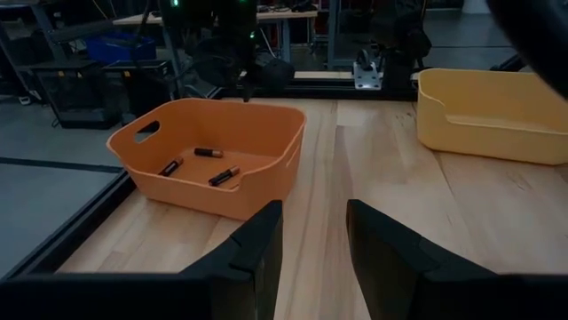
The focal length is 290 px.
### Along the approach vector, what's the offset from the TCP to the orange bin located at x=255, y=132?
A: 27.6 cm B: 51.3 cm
A

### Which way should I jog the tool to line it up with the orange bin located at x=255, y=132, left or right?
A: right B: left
B

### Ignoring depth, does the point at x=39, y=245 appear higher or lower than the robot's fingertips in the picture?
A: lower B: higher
A

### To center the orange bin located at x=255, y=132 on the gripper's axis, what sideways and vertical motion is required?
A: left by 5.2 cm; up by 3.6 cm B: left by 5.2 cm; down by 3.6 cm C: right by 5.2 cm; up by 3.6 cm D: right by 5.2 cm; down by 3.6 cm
B

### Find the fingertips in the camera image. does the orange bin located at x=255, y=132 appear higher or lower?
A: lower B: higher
B

